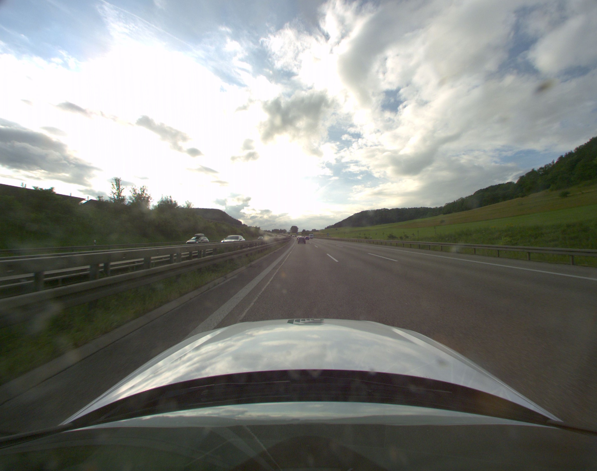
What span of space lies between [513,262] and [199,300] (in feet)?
47.6

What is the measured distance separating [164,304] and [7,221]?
3002 cm

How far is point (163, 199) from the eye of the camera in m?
51.5

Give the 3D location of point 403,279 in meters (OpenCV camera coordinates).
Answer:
(3.44, 1.52, 7.64)

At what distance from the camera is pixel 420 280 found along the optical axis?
7261 millimetres

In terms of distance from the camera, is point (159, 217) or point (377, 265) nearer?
point (377, 265)

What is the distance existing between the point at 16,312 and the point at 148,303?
6.65 feet

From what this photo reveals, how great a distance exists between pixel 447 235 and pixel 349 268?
22633 mm

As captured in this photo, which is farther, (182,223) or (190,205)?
(190,205)

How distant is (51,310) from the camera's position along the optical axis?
2929 mm

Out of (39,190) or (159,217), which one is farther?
(159,217)

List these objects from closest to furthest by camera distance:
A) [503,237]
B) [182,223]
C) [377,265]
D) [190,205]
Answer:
[377,265] < [503,237] < [182,223] < [190,205]

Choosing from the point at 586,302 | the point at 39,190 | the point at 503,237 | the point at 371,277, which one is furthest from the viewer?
the point at 39,190

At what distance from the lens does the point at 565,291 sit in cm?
571

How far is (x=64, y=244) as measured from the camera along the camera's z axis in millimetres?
23952

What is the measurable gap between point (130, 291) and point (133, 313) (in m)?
1.02

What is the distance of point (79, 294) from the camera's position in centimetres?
338

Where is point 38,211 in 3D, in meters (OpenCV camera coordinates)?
(-30.14, -2.58, 25.48)

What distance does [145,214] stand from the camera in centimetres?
3763

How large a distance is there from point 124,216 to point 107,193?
738 cm

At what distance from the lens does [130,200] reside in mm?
45163

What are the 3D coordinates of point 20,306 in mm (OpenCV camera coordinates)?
(-3354, 849, 2653)

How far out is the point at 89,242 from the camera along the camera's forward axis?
2693cm
